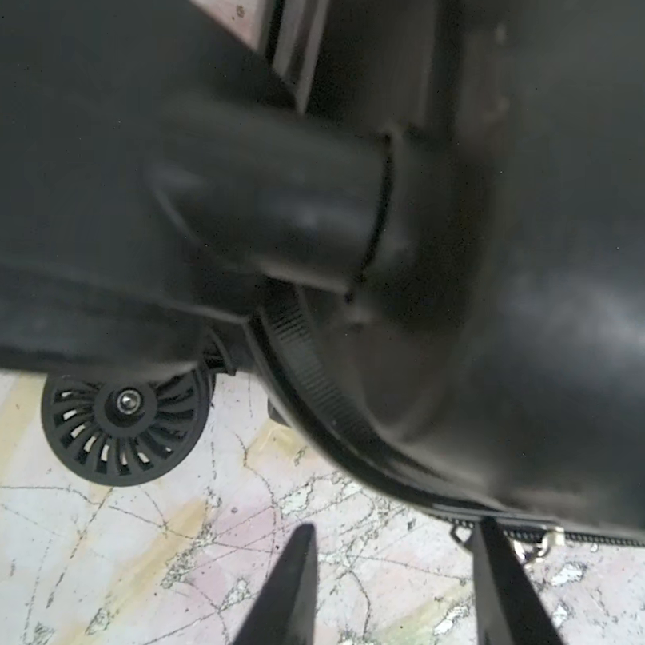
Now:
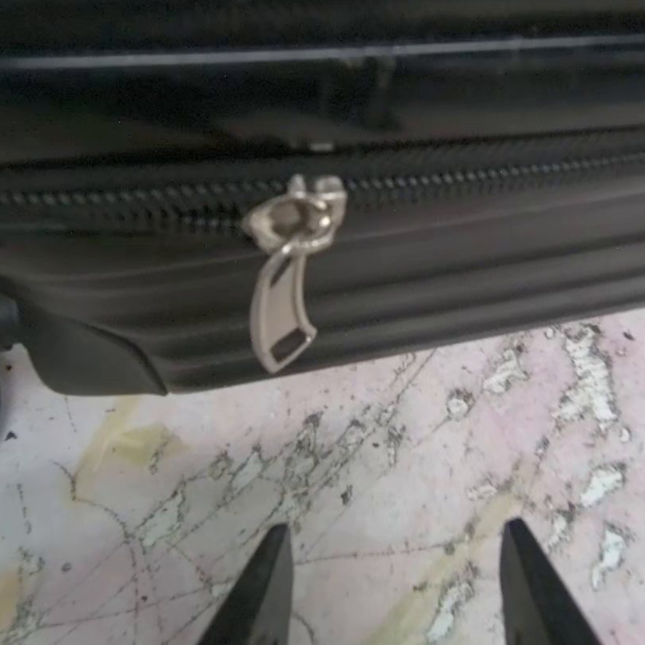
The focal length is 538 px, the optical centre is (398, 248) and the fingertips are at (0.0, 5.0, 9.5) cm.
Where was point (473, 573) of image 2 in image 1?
[471, 602]
